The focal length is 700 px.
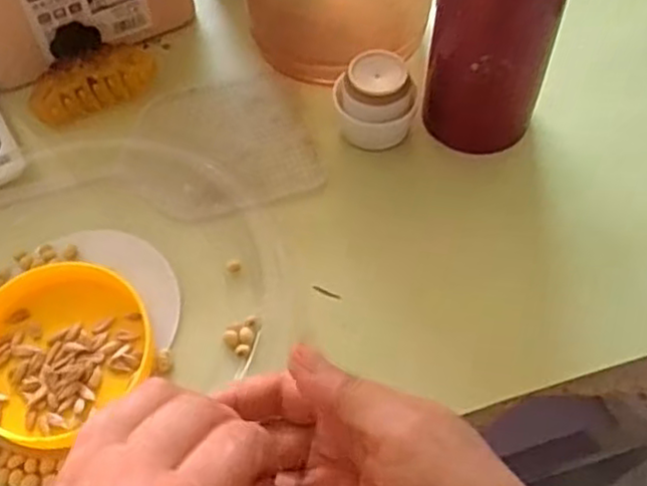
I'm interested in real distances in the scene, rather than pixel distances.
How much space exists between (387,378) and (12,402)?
0.646 feet

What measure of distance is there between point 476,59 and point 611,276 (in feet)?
0.468

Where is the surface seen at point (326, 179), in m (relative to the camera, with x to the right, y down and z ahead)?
(0.002, -0.040, 0.440)

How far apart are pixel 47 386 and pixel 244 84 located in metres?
0.245

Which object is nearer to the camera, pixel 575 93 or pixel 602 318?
pixel 602 318

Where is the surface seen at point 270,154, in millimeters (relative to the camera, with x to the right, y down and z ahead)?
(-34, -57, 451)

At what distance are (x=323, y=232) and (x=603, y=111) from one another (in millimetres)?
200

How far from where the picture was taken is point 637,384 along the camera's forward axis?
41.7 cm

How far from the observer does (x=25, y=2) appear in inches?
17.62

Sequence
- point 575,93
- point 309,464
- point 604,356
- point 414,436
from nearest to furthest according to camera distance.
point 414,436 < point 309,464 < point 604,356 < point 575,93

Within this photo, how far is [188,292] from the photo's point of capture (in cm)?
39.8

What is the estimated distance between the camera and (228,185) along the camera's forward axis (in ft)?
1.421

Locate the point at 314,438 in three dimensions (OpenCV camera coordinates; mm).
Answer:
(-4, 85, 306)

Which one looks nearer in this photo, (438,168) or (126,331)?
(126,331)

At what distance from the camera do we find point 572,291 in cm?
39.9

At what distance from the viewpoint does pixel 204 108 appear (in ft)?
1.565

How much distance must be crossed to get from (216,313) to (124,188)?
110 millimetres

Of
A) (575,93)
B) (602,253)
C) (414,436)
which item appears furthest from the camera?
(575,93)

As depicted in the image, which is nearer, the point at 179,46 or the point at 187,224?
the point at 187,224

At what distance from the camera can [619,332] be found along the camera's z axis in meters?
0.381

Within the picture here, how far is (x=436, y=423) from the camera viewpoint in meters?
0.263

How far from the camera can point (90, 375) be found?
36.0 cm

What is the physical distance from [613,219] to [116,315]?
11.48 inches
